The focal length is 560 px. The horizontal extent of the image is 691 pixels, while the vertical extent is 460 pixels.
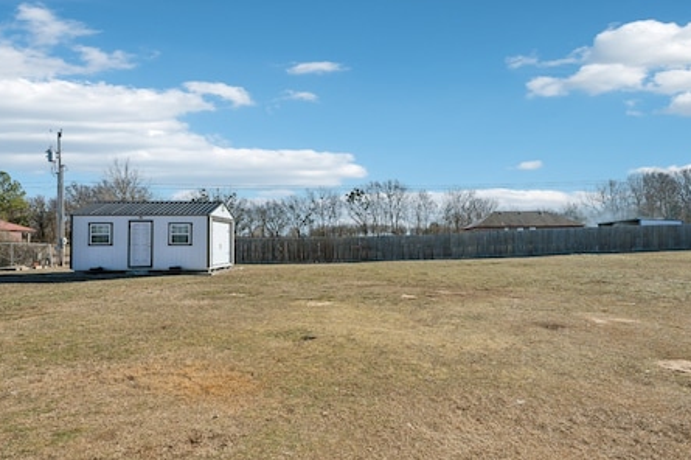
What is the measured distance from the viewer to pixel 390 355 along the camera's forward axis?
7565mm

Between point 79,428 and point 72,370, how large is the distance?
2.24 meters

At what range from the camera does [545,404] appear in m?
5.42

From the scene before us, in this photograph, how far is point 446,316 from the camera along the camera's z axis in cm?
1101

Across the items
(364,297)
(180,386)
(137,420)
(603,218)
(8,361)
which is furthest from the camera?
(603,218)

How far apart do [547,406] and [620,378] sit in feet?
5.10

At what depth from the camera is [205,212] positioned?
77.0ft

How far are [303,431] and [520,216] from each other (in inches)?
2285

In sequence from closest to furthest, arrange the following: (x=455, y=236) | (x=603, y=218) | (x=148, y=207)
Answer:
(x=148, y=207)
(x=455, y=236)
(x=603, y=218)

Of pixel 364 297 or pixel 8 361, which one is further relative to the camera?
pixel 364 297

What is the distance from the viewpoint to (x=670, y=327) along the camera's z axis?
32.1 ft

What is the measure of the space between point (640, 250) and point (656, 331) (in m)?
26.8

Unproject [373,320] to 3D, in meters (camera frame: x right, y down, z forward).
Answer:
(0.54, 1.70, 10.44)

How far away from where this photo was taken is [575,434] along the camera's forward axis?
4625mm

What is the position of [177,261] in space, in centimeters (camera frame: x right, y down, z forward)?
(-677, 131, 2337)

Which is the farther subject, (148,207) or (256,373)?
(148,207)

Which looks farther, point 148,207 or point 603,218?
point 603,218

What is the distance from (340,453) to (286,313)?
23.6 feet

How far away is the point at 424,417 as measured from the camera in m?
5.12

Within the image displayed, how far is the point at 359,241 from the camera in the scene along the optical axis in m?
34.6

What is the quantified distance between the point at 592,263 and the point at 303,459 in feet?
74.5

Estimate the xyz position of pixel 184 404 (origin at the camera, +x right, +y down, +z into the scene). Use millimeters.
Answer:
(-1556, 1701, 5581)

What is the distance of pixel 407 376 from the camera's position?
6.48 meters
